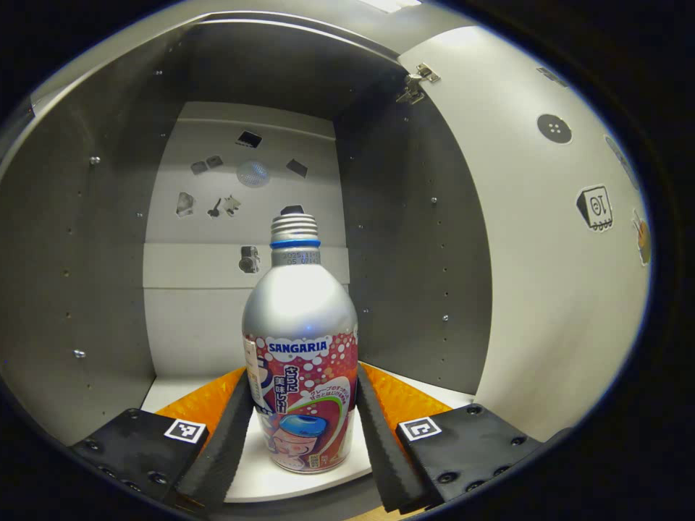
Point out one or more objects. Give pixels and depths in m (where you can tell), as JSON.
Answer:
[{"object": "back panel", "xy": [216, 289], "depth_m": 0.309}, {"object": "white cabinet shelf", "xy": [274, 484]}, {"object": "silver bottle", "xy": [300, 319], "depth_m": 0.095}]

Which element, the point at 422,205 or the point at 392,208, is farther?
the point at 392,208

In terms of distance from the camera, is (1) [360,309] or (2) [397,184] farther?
(1) [360,309]

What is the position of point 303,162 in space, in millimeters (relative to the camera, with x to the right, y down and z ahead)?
(-83, -235, 440)

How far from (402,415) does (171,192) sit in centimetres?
42.9

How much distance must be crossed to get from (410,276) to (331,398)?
0.24 m

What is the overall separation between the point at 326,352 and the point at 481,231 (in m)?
0.21

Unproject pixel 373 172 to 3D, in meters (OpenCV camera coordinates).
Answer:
(0.051, -0.169, 0.370)

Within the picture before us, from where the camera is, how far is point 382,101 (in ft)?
1.06

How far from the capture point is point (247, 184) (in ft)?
1.20

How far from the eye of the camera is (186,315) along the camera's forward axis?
27.5cm

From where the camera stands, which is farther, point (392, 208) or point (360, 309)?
point (360, 309)

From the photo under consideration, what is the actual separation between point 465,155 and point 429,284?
0.18 meters

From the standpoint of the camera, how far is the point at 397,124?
1.007 ft

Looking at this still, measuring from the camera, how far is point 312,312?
99mm

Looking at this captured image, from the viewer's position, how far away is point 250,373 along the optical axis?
0.326ft

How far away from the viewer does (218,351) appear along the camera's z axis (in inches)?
11.59

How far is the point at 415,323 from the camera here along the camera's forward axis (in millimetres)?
300
